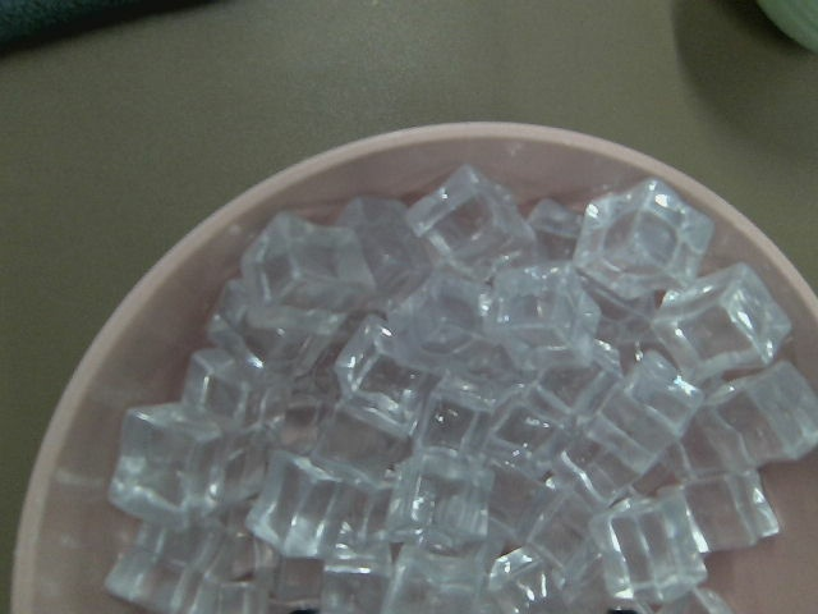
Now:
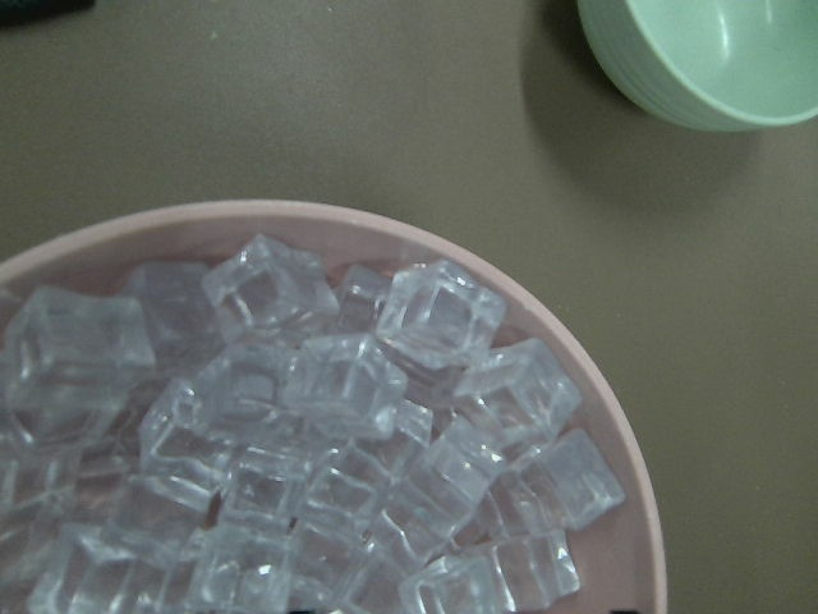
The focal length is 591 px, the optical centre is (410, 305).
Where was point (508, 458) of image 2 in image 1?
[704, 392]
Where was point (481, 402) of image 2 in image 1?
[678, 332]
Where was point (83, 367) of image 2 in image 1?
[315, 289]
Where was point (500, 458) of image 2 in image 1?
[697, 391]
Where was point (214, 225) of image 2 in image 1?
[433, 151]
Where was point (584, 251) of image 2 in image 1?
[744, 202]
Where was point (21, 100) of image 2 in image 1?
[206, 73]
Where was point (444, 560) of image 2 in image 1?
[629, 502]
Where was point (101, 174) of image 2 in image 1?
[277, 139]
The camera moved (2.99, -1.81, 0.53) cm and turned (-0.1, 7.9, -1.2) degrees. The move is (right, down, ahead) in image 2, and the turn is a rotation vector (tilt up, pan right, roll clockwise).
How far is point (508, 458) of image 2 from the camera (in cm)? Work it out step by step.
In image 1: (704, 392)
Lens distortion: small
Corrected for the turn = (704, 392) rotated by (0.1, -7.9, 1.2) degrees = (607, 391)
Shift in x = 607 - 508 = 99 px
Pixels from centre = 607 - 410 = 197 px
Depth = (focal length * move right - pixels from centre * move ahead) / shift = (591 * 2.99 - 197 * 0.53) / 99 = (1767.09 - 104.41) / 99 = 1662.68 / 99 = 16.8 cm
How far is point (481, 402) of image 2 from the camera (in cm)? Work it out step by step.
In image 1: (678, 332)
Lens distortion: small
Corrected for the turn = (678, 332) rotated by (0.1, -7.9, 1.2) degrees = (584, 334)
Shift in x = 584 - 481 = 103 px
Pixels from centre = 584 - 410 = 174 px
Depth = (focal length * move right - pixels from centre * move ahead) / shift = (591 * 2.99 - 174 * 0.53) / 103 = (1767.09 - 92.22) / 103 = 1674.87 / 103 = 16.3 cm
